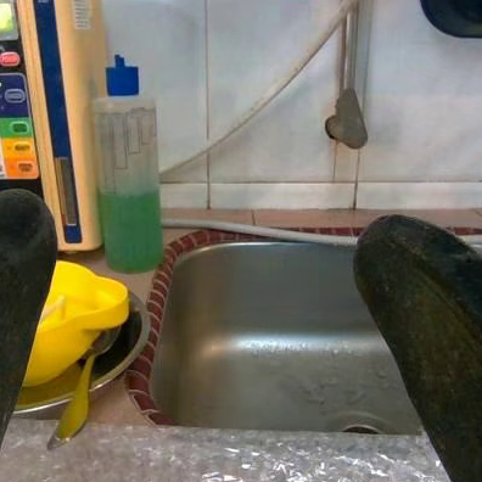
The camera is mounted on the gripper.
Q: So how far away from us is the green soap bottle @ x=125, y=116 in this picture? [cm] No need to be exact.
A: 44 cm.
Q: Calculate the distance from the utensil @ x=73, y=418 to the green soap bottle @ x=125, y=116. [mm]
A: 269 mm.
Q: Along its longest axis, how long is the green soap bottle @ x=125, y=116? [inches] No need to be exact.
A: 8 in.
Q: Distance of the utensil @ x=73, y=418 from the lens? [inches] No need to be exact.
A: 10 in.
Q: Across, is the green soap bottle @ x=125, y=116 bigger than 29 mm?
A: Yes.
